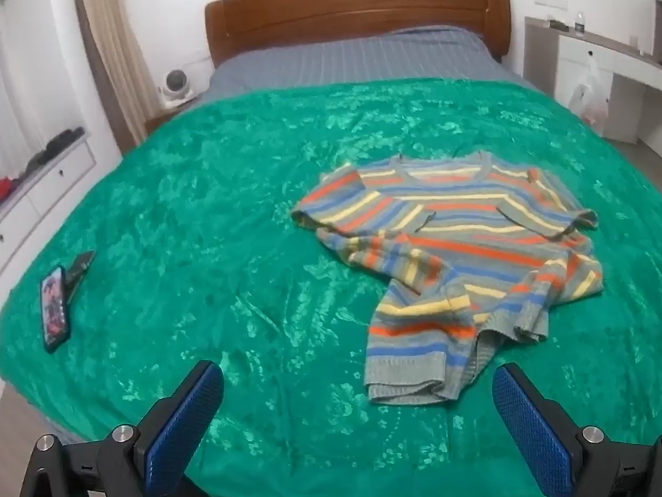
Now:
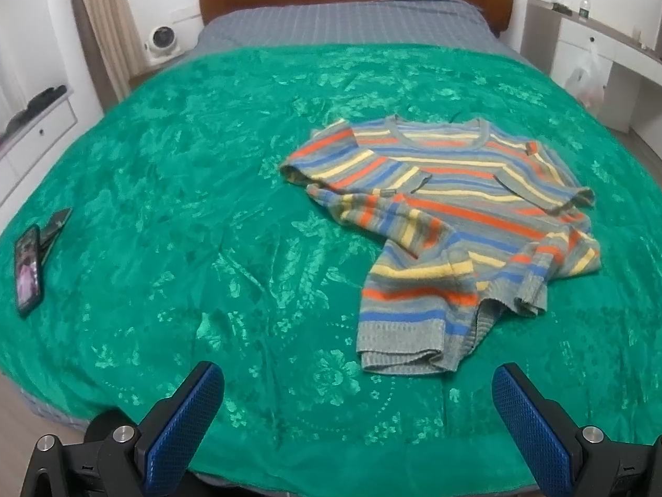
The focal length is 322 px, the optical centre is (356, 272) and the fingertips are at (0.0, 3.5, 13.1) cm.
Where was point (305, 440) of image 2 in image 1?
[318, 466]
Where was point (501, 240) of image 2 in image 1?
[503, 271]
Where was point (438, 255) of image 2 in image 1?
[437, 292]
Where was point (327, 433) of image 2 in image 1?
[338, 460]
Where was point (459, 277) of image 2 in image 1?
[457, 312]
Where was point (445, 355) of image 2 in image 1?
[447, 384]
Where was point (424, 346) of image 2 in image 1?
[426, 377]
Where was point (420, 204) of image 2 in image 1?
[422, 243]
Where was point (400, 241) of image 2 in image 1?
[404, 279]
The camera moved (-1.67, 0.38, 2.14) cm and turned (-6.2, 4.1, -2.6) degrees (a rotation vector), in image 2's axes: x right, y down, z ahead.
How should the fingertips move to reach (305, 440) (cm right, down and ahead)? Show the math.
Match in image 1: (318, 466)
Lens distortion: too large to triangulate
Estimated depth ~ 23.5 cm
Right of the camera ~ -4.1 cm
Down from the camera ~ 13.6 cm
From the fingertips = (right, down, depth) - fingertips = (-4.1, 13.6, 23.5) - (0.0, 3.5, 13.1) = (-4.1, 10.1, 10.4) cm
Between the fingers? no
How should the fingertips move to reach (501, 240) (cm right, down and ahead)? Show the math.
Match in image 1: (503, 271)
Lens distortion: small
Without the rotation = (503, 271) rotated by (6.2, -4.1, 2.6) degrees = (477, 243)
Parallax in x = 477 - 501 = -24 px
Pixels from centre = 477 - 356 = 121 px
Depth = (focal length * move right - pixels from centre * move ahead) / parallax = (322 * (-1.67) - 121 * 2.14) / (-24) = (-537.74 - 258.94) / (-24) = -796.68 / (-24) = 33.2 cm
Right of the camera ~ 16.2 cm
Down from the camera ~ -3.6 cm
From the fingertips = (right, down, depth) - fingertips = (16.2, -3.6, 33.2) - (0.0, 3.5, 13.1) = (16.2, -7.1, 20.1) cm
Between the fingers? no
